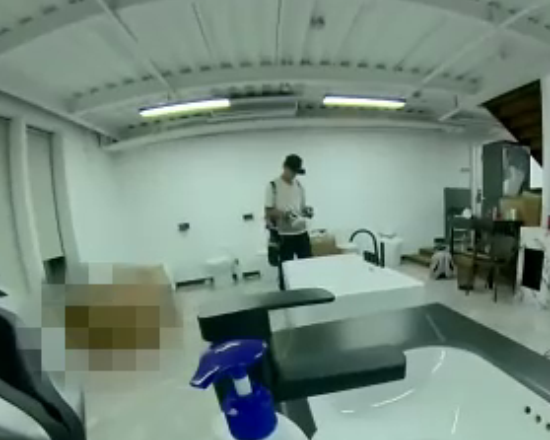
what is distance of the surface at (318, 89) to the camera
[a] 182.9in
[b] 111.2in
a
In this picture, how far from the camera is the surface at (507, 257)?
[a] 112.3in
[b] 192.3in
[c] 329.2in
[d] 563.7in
a
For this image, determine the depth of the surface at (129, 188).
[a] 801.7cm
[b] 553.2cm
b
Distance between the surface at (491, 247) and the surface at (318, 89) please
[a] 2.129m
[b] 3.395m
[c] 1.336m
b
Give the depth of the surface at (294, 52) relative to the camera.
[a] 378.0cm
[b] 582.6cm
a
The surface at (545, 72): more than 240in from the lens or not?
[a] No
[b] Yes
a
